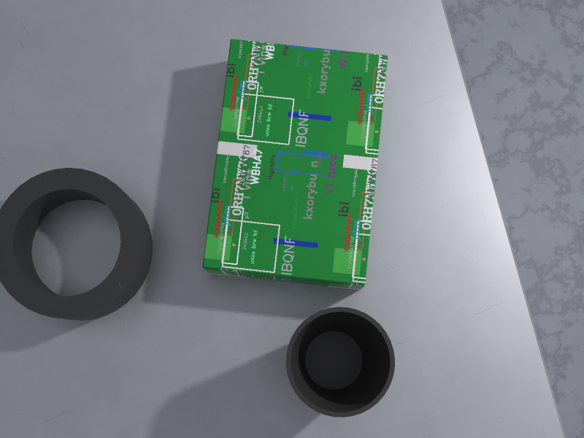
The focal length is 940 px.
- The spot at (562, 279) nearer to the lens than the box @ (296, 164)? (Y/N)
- N
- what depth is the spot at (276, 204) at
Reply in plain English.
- The camera is 661 millimeters from the spot at (276, 204).
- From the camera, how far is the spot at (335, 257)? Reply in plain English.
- The camera is 655 millimeters from the spot at (335, 257).
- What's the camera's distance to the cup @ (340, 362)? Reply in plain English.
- I'd say 691 millimeters.
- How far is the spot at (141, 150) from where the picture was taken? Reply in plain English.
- The camera is 717 millimeters from the spot at (141, 150).
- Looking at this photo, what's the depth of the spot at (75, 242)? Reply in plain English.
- The camera is 707 millimeters from the spot at (75, 242).
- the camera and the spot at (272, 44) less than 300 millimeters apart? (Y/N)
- N
